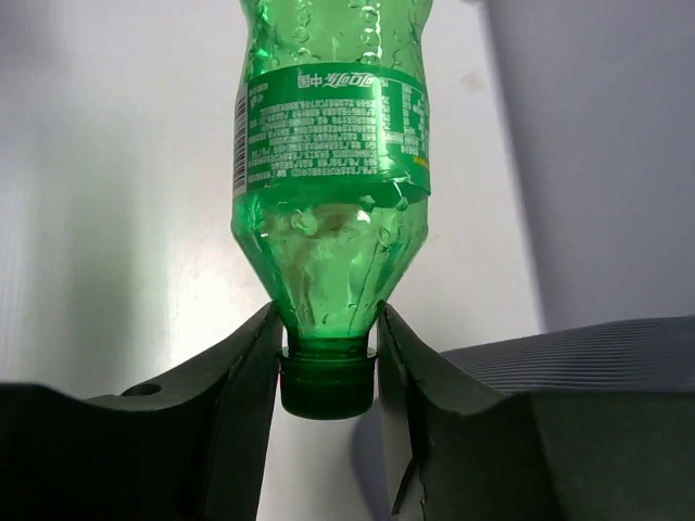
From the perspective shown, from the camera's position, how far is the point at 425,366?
0.300ft

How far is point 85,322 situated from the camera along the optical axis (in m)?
0.32

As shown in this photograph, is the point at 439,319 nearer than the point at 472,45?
Yes

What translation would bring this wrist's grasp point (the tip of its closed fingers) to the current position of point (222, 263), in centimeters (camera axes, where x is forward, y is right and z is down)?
(22.7, -10.5, -2.0)

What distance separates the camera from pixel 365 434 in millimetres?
392

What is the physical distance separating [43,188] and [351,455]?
0.34m

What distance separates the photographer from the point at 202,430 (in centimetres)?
6.7

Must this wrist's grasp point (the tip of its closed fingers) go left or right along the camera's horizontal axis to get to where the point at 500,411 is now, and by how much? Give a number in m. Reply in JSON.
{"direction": "right", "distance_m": 0.021}

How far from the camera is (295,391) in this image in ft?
0.41

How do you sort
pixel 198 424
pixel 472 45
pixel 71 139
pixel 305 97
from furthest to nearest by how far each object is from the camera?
pixel 472 45
pixel 71 139
pixel 305 97
pixel 198 424

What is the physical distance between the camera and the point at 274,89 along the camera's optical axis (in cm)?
11.5

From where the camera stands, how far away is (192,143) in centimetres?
38.5

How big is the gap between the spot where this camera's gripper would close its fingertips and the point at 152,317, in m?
0.24

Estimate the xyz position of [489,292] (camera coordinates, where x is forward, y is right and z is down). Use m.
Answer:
(0.531, 0.177, 0.032)

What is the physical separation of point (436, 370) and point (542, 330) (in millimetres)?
540

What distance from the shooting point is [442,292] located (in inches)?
19.44

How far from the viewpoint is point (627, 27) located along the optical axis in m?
0.51

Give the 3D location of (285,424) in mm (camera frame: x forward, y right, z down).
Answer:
(373, -55, 139)

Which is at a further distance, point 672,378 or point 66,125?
point 66,125

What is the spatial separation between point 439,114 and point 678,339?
40.5cm

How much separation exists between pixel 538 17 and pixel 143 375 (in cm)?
68.7

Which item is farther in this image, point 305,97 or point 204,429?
point 305,97

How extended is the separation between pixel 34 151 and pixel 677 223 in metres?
0.62

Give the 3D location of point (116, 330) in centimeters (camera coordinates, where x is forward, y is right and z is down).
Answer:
(32.5, -17.8, 4.9)

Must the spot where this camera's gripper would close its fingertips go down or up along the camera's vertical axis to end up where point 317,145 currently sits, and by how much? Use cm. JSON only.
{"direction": "up", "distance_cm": 4.8}

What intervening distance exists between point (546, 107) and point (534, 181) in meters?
0.10

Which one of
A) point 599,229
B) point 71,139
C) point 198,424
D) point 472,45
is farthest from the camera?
point 472,45
